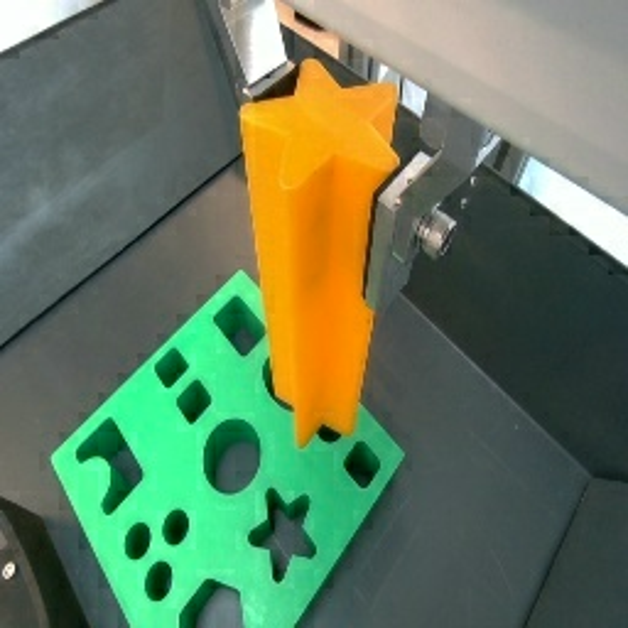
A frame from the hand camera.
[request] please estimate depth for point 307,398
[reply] 0.190m
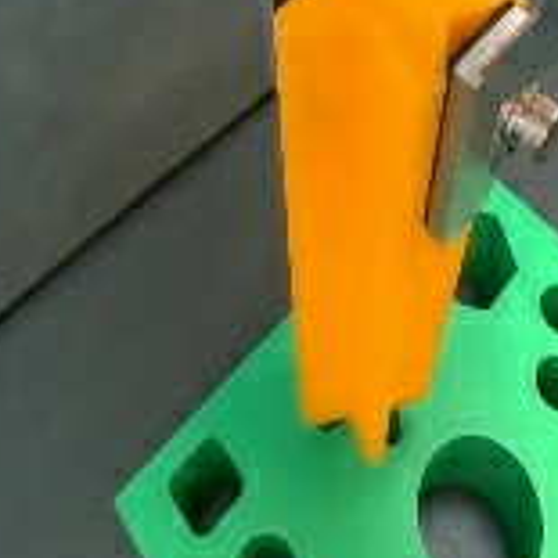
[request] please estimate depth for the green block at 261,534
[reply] 0.242m
